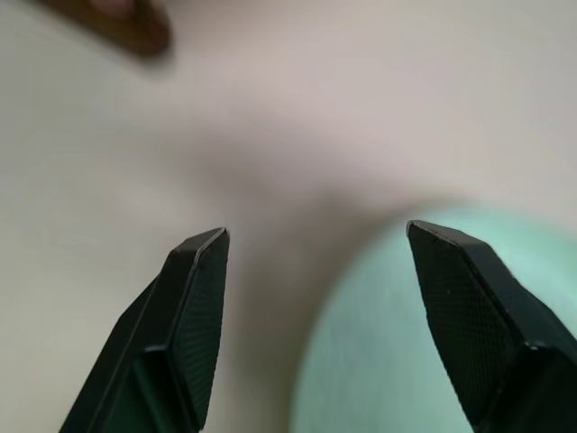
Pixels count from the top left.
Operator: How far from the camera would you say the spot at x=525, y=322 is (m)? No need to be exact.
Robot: 0.06 meters.
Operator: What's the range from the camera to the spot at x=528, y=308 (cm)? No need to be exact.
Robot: 6 centimeters.
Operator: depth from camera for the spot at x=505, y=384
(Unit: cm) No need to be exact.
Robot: 6 centimeters.
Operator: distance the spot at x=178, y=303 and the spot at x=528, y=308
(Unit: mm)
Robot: 63 millimeters.
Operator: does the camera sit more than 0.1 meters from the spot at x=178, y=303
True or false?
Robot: False.
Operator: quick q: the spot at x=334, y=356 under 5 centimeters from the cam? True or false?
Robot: False.
